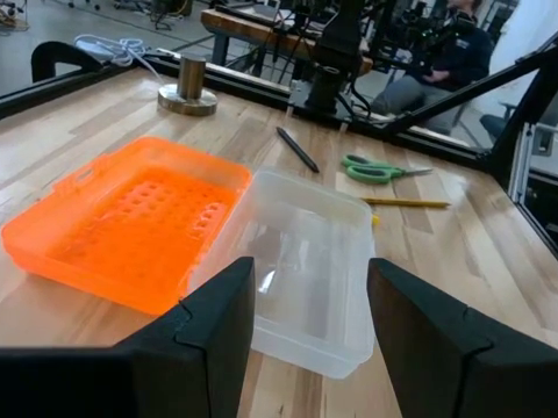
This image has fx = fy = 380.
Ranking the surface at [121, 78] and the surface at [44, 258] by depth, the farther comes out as the surface at [121, 78].
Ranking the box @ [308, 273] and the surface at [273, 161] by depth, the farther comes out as the surface at [273, 161].
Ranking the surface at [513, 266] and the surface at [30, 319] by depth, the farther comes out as the surface at [513, 266].
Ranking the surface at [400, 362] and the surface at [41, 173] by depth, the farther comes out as the surface at [41, 173].
